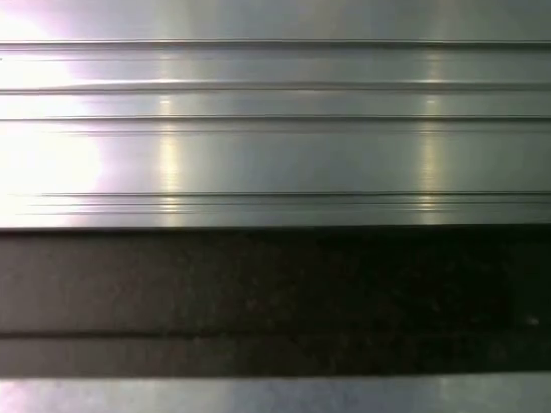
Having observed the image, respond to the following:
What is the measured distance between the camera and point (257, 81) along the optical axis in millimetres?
207

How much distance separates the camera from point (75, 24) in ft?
0.68

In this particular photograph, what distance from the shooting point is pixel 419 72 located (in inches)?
8.12

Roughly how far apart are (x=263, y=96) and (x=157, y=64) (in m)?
0.06

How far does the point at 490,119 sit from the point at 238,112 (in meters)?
0.14

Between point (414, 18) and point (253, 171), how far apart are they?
0.381ft

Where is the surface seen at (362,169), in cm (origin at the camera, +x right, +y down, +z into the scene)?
(4.9, -2.1, 22.3)

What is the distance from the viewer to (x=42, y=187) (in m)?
0.22

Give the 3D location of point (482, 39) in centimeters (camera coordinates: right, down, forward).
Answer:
(10.8, -8.7, 20.4)

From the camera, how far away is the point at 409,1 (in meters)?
0.21

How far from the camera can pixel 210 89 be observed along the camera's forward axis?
0.684 ft

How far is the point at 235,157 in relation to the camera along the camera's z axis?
8.68 inches

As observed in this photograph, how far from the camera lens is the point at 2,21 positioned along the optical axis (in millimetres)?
209

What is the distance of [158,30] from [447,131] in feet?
0.54

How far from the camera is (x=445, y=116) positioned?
0.21 m

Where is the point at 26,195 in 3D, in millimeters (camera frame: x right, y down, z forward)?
(-140, -6, 225)

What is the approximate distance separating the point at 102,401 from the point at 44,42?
0.18m
